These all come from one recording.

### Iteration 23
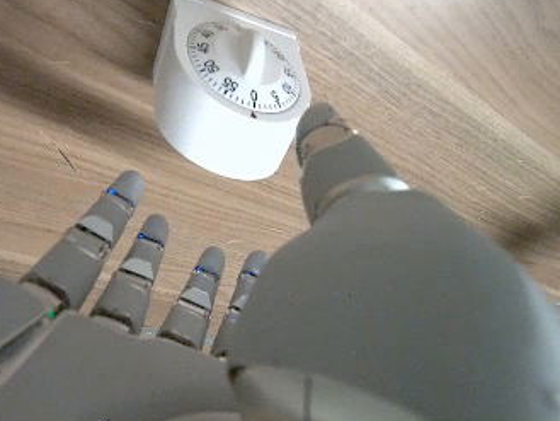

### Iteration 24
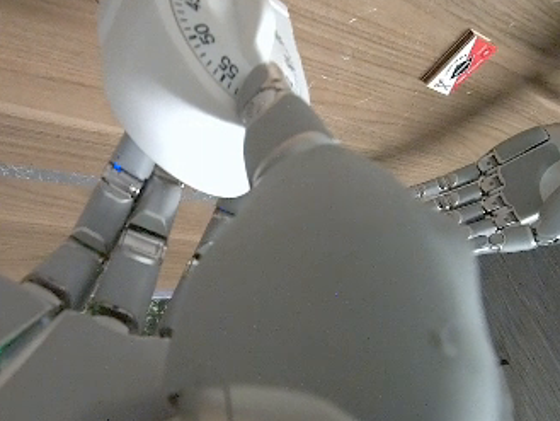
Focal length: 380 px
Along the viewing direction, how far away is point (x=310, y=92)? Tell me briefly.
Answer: Maybe 42.1 centimeters.
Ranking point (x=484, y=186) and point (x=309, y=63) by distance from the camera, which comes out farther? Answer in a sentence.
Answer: I'd go with point (x=484, y=186).
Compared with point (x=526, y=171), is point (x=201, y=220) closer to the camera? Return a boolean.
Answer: False
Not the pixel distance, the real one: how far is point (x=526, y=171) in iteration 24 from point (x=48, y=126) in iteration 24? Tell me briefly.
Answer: Roughly 47.5 centimeters in a straight line.
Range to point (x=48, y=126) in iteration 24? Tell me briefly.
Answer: Around 34.2 centimeters.
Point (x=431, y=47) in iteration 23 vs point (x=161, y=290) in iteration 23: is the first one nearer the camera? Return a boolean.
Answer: True
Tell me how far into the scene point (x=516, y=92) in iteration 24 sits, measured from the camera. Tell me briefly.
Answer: Approximately 52.6 centimeters.
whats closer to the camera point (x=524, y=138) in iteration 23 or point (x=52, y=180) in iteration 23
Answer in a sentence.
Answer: The closer one is point (x=52, y=180) in iteration 23.
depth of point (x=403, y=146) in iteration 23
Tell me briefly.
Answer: Roughly 33.9 centimeters from the viewpoint.
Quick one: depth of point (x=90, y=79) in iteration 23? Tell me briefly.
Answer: Somewhere near 23.1 centimeters.
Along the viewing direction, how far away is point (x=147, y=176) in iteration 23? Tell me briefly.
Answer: 28.8 centimeters, roughly.
